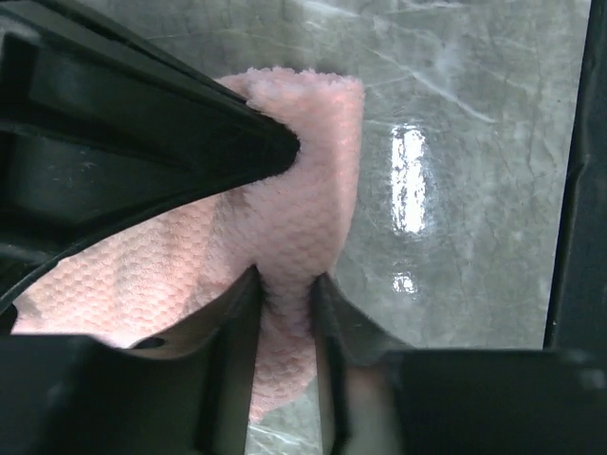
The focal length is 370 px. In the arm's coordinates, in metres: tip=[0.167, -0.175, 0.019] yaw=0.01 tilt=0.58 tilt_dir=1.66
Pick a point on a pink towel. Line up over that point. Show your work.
Pink towel: at (137, 282)
Spot straight below the gripper: (287, 273)
Error right in the image ≈ -0.066 m
Error up in the image ≈ -0.009 m
Image right, in the arm's axes = (cos(yaw), sin(yaw)) = (cos(0.01), sin(0.01)) = (1.000, 0.010)
Image up, in the arm's axes = (-sin(yaw), cos(yaw)) = (-0.010, 1.000)
Move = error right × image right + error up × image up = -0.066 × (1.000, 0.010) + (-0.009) × (-0.010, 1.000) = (-0.066, -0.010) m
Target = tip + move = (0.167, -0.175) + (-0.066, -0.010) = (0.101, -0.185) m
Distance to move = √((-0.066)² + (-0.010)²) = 0.067 m
Lined up before the move (within 0.02 m)? 0.067 ≥ 0.02, so no
